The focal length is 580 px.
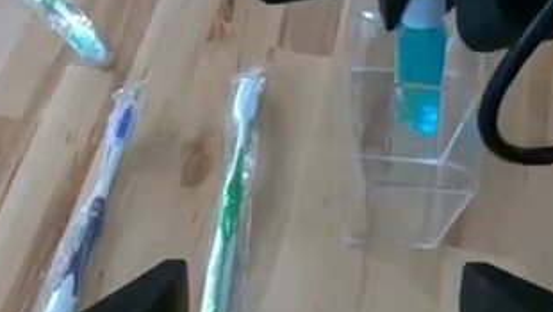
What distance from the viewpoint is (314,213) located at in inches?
13.73

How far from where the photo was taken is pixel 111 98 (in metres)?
0.391

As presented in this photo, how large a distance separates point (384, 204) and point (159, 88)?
169 mm

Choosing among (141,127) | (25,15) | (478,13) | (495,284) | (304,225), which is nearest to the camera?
(495,284)

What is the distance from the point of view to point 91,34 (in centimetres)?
40.7

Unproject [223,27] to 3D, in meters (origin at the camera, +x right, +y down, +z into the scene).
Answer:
(-0.038, -0.092, 0.421)

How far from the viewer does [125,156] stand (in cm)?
36.9

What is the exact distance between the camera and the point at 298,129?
379mm

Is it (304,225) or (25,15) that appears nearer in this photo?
(304,225)

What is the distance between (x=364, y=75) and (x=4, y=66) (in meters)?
0.250

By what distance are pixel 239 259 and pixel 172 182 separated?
0.219 feet

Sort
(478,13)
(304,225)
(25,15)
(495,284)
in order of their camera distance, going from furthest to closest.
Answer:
(25,15) > (304,225) > (478,13) > (495,284)

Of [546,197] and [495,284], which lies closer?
[495,284]

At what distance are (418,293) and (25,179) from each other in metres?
0.249

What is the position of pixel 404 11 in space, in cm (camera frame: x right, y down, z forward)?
(6.4, -7.3, 29.7)

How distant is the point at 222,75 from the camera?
0.401 metres

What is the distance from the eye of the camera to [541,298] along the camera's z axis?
8.6cm

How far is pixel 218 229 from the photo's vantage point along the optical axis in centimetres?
33.5

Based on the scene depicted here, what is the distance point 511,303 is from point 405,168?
0.283 m

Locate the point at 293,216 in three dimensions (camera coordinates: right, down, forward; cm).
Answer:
(1.0, 3.7, 34.8)

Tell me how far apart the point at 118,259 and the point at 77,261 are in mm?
23

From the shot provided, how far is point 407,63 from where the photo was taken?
0.329 metres

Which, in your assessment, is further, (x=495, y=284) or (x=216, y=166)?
(x=216, y=166)
